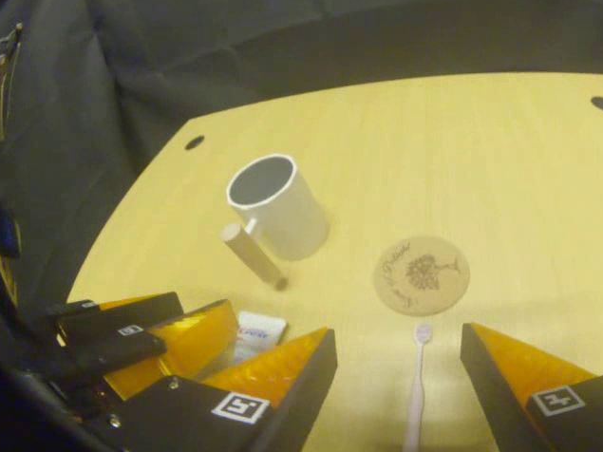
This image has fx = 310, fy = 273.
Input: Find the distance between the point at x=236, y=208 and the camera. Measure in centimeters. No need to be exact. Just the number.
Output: 27
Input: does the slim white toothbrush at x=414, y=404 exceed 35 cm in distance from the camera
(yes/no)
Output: No
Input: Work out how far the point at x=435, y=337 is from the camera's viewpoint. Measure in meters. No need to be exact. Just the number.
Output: 0.22
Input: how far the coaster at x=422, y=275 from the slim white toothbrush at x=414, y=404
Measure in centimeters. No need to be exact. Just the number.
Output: 13
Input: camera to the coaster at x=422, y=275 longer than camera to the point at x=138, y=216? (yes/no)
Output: No
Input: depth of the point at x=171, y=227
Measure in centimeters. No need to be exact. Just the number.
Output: 47
